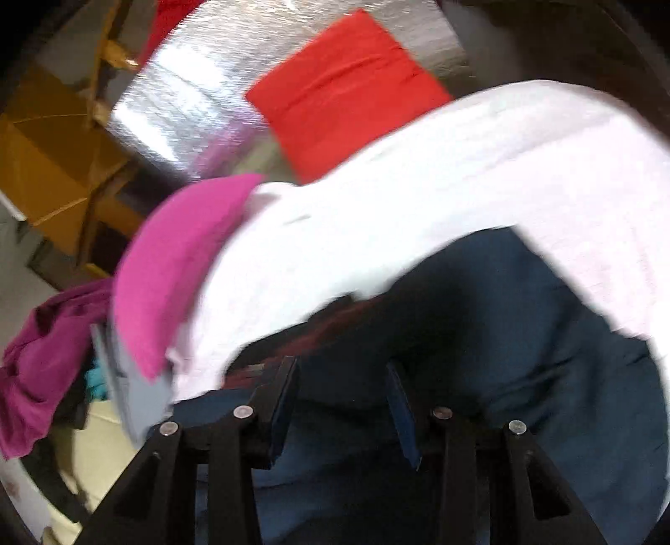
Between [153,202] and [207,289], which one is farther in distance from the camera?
[153,202]

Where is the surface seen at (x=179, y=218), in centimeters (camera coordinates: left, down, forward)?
(26.3, -12.4, 34.6)

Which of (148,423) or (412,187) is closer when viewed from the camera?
(412,187)

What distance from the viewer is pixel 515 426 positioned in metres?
0.064

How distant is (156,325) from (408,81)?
2.253ft

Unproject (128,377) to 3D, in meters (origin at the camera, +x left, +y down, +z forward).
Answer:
(0.523, 0.204, 0.449)

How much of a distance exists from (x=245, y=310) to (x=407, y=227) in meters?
0.275

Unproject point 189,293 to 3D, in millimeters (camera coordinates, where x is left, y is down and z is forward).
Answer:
(274, -2, 410)

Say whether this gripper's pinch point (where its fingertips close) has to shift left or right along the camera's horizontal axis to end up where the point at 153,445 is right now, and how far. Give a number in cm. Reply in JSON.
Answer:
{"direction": "left", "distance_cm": 6.0}

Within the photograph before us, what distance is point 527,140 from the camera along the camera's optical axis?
0.203m

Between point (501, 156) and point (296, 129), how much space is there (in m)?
0.455

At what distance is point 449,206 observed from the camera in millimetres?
232

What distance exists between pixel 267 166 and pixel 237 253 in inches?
19.14

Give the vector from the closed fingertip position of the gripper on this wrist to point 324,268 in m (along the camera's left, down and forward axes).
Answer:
(0.019, -0.068, 0.179)

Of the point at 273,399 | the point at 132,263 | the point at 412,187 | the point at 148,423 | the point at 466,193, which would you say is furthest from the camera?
the point at 148,423

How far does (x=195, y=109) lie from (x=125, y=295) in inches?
22.82

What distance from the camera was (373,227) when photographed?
28.6cm

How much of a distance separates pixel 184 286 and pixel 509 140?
530 mm

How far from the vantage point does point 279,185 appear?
18.33 inches

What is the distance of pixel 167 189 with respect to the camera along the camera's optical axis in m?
0.713

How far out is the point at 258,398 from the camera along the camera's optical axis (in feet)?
0.297

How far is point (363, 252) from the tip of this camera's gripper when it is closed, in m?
0.171

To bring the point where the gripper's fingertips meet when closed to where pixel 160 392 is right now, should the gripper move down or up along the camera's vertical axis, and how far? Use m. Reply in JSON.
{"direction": "down", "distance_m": 0.186}

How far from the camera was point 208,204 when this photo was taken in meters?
0.348

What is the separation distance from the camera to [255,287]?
0.400m

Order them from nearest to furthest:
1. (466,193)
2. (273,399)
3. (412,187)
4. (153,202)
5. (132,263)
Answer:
(273,399) → (466,193) → (412,187) → (132,263) → (153,202)
